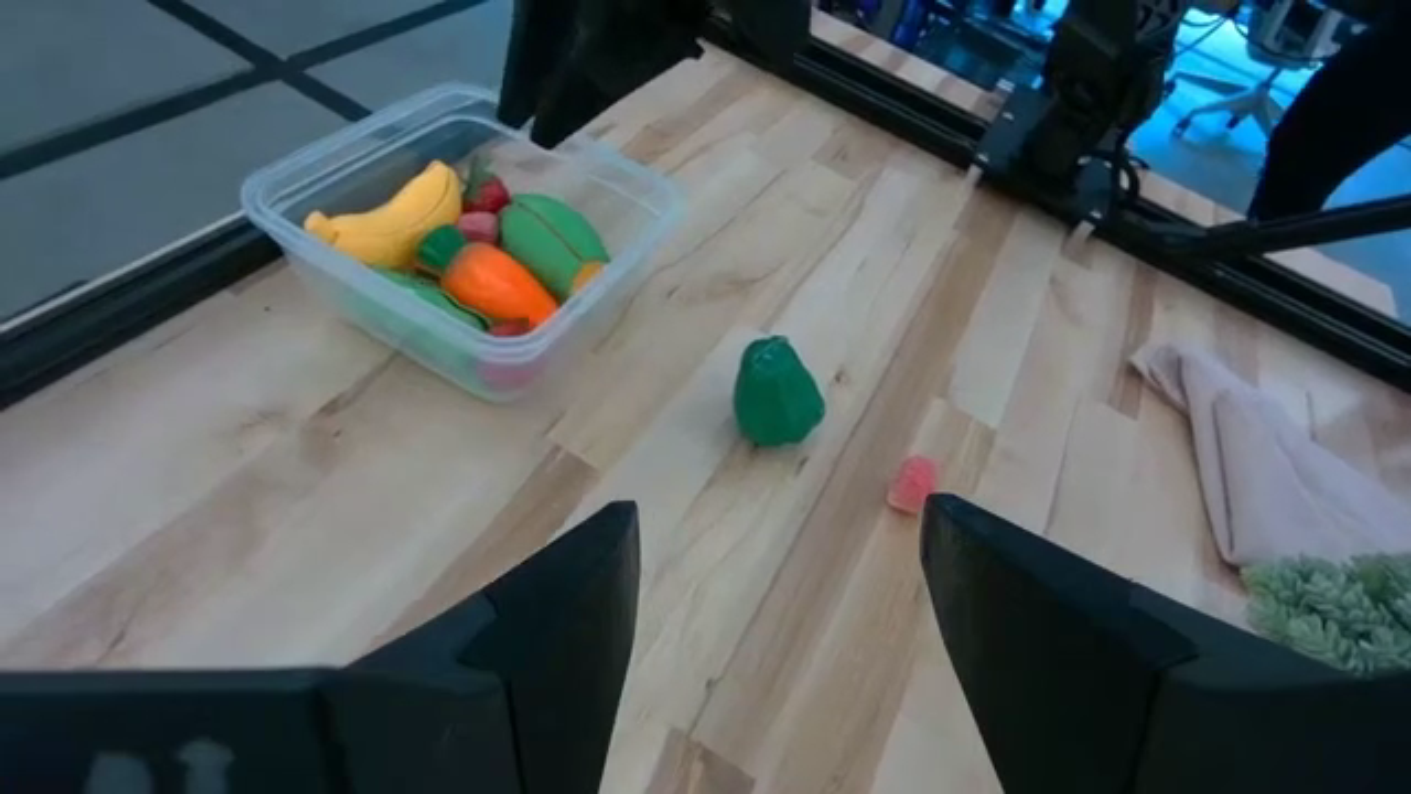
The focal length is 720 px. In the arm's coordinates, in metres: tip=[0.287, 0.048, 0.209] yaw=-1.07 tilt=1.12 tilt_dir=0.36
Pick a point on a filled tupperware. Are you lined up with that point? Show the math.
Filled tupperware: pixel (378, 243)
Where the gripper would land if lowered straight down: below the image
Offset right in the image ≈ -0.148 m
Offset up in the image ≈ 0.261 m
Image right, in the arm's axes = (cos(yaw), sin(yaw)) = (cos(-1.07), sin(-1.07)) = (0.480, -0.877)
Image up, in the arm's axes = (-sin(yaw), cos(yaw)) = (0.877, 0.480)
Move = offset right × image right + offset up × image up = -0.148 × (0.480, -0.877) + 0.261 × (0.877, 0.480) = (0.158, 0.255) m
New position = tip + move = (0.287, 0.048) + (0.158, 0.255) = (0.445, 0.303) m
Length of the move = √(0.158² + 0.255²) = 0.300 m
Lined up (within 0.02 m)? 0.300 ≥ 0.02, so no
